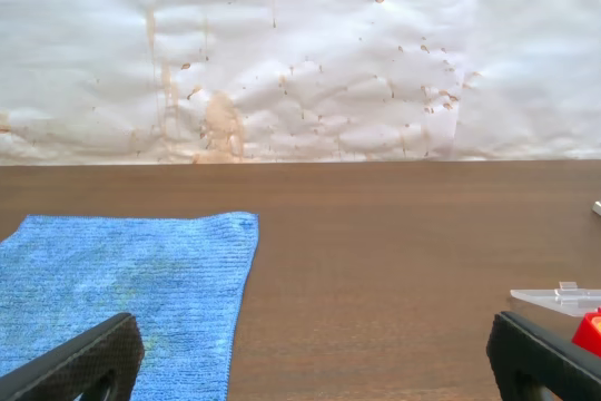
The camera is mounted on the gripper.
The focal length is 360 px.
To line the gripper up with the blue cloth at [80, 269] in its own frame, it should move 9.8 inches to the left and 6.1 inches down.
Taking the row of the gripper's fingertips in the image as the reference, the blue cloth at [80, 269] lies above it.
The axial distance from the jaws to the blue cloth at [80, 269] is 8.5 inches.
